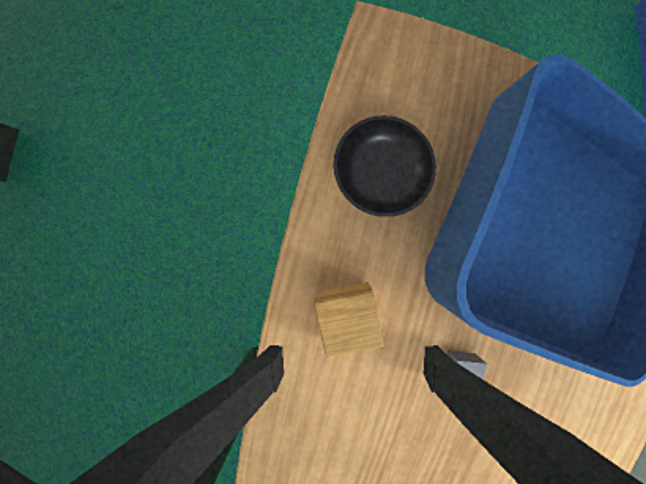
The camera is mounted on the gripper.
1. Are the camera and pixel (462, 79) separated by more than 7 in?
Yes.
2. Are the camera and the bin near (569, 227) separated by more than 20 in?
No.
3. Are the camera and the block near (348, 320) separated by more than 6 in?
Yes.
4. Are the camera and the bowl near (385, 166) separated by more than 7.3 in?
Yes.
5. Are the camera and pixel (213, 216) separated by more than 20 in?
Yes.
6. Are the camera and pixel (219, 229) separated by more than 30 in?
Yes.
